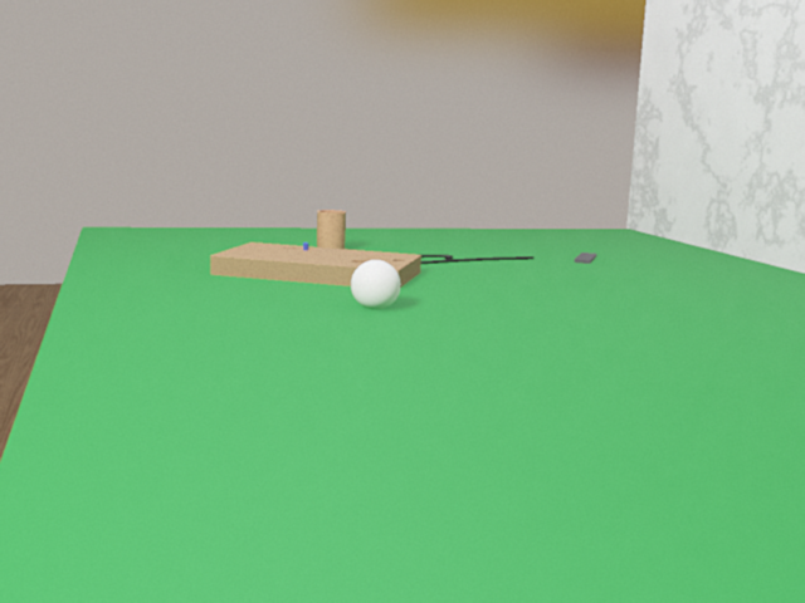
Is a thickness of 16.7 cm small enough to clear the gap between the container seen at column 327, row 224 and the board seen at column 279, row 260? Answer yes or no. no
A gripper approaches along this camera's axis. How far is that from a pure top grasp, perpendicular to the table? ~79°
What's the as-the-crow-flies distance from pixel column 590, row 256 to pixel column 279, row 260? ~41.6 cm
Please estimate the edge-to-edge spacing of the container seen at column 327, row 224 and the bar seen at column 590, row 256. ~27.8 cm
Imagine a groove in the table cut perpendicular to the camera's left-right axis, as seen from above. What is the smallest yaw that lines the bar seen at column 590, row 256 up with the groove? ~18°
